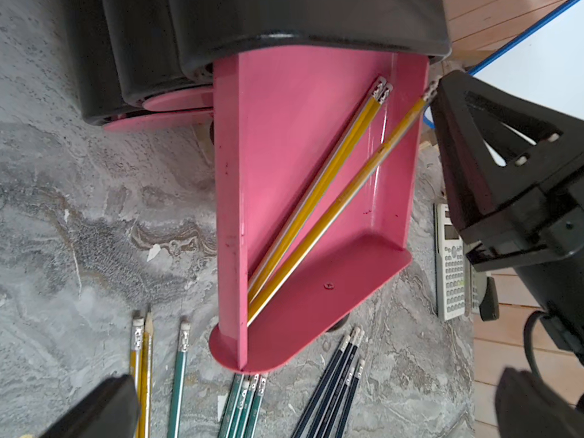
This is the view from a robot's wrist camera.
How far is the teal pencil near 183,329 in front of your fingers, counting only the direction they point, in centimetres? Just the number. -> 14.3
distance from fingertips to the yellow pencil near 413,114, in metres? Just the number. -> 0.195
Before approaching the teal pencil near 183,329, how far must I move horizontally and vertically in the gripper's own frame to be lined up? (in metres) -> 0.098 left; 0.140 down
